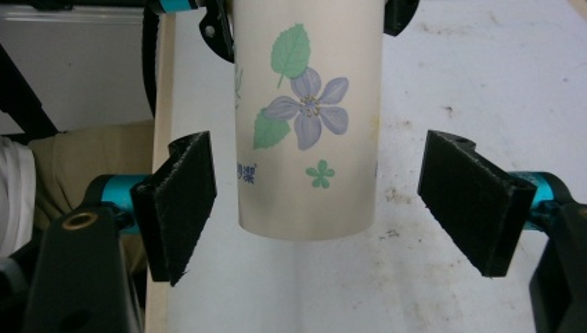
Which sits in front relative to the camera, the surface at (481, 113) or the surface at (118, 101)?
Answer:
surface at (481, 113)
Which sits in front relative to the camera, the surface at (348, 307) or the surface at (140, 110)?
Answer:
surface at (348, 307)
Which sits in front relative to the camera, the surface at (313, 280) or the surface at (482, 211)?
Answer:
surface at (482, 211)
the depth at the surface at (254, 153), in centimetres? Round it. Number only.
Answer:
9
